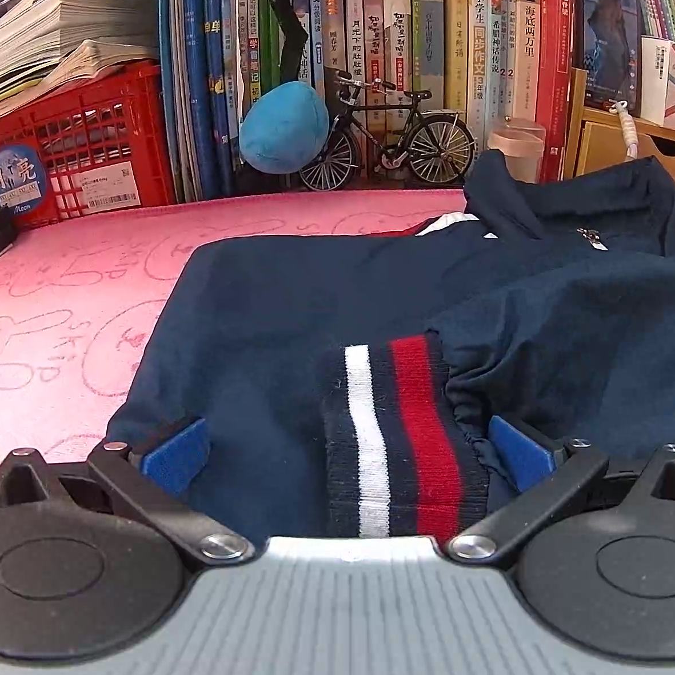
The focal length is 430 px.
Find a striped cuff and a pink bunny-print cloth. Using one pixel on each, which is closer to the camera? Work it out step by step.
Striped cuff: at (404, 473), depth ≈ 11.6 cm
Pink bunny-print cloth: at (30, 359), depth ≈ 19.6 cm
Comparison: 11.6 < 19.6
Answer: striped cuff
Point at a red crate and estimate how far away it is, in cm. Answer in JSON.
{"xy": [103, 122], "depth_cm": 29.8}
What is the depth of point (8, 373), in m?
0.187
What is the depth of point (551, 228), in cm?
29.1
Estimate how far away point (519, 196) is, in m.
0.261
